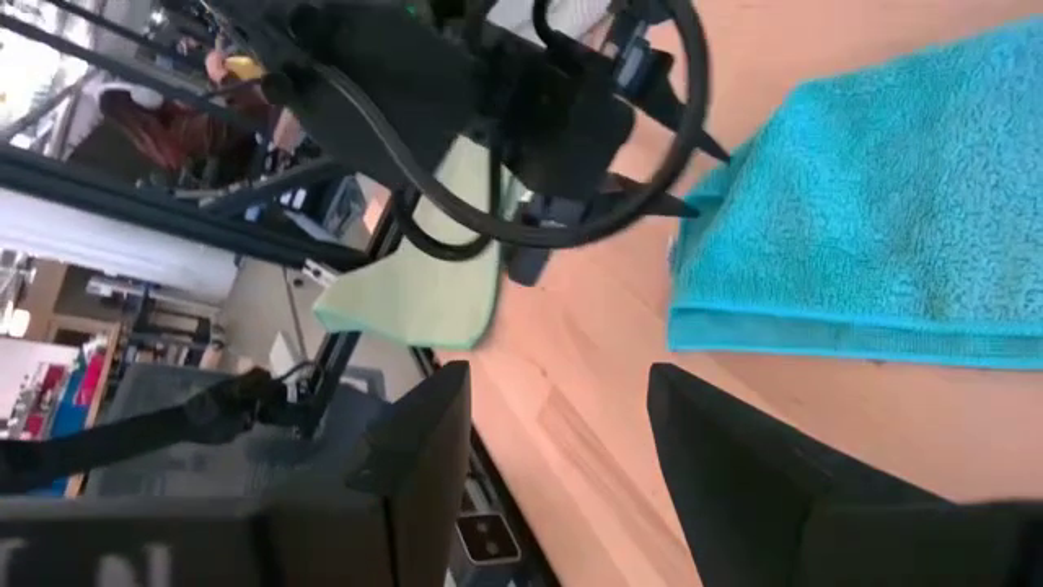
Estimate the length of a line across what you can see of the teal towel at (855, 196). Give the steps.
Actual size ≈ 15.0 cm
Edge pixels: (855, 74), (855, 356)
Size in the image = 356 - 74 = 282 px
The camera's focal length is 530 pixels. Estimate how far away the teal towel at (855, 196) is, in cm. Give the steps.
Depth = focal length * actual size / size in the image = 530 * 15.0 / 282 = 28.2 cm
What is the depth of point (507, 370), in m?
0.470
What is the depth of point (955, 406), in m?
0.220
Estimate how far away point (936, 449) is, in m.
0.222
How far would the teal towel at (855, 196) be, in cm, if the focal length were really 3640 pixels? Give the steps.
Depth = focal length * actual size / size in the image = 3640 * 15.0 / 282 = 193.6 cm
